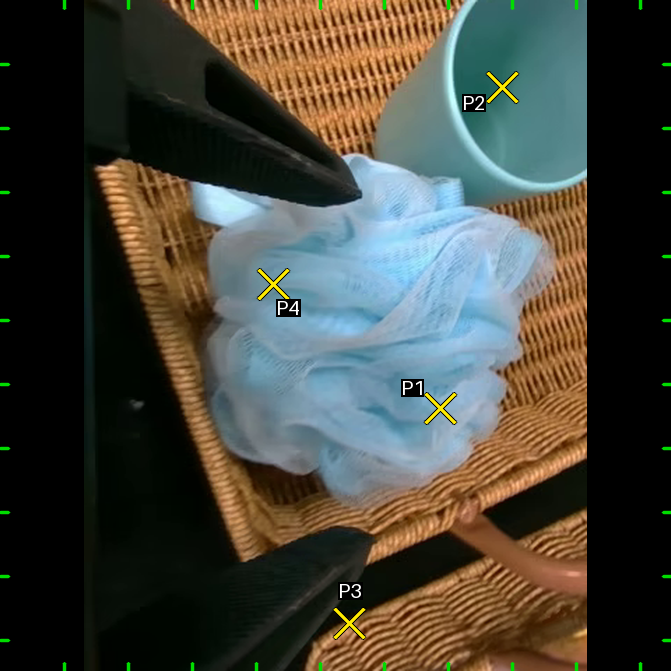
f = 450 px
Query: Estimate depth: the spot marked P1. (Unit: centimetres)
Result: 15.9 cm
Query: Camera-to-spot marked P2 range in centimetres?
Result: 21.6 cm
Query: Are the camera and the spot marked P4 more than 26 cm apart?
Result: No
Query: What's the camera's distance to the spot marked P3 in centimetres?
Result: 26.3 cm
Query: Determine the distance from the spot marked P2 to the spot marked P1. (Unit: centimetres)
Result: 16.3 cm
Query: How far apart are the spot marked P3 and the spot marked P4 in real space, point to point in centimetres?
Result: 21.8 cm
